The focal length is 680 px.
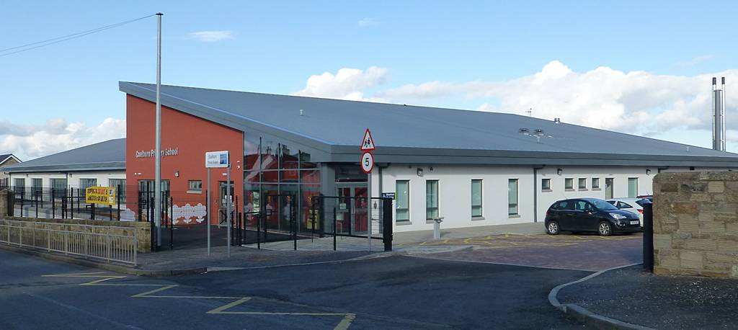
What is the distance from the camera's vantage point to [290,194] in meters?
27.0

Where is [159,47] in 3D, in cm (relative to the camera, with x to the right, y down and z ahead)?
(-697, -392, 2275)

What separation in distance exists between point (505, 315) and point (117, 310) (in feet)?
20.6

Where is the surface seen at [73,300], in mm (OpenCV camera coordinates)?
(-5376, 2475, 12453)

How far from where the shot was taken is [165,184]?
3594cm

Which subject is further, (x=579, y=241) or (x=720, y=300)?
(x=579, y=241)

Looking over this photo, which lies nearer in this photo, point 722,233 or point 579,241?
point 722,233

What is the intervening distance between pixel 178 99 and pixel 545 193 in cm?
1838

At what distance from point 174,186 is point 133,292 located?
22261mm

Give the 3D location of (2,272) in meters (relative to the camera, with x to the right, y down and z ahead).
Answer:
(-9.33, 2.74, 17.41)

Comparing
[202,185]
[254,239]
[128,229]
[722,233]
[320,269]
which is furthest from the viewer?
[202,185]

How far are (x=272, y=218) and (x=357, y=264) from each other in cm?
1081

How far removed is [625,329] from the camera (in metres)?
8.96

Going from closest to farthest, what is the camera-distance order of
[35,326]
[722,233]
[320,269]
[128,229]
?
[35,326] < [722,233] < [320,269] < [128,229]

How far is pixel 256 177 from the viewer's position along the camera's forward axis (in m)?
29.1

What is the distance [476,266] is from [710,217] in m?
5.56

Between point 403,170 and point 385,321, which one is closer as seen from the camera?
point 385,321

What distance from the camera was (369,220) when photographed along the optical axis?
66.1ft

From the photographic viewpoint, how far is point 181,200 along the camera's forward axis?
29.5 metres

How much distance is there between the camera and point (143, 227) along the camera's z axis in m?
21.0

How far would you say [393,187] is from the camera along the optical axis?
27.0 meters

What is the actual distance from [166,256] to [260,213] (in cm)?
445

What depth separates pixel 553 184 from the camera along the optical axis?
33688mm
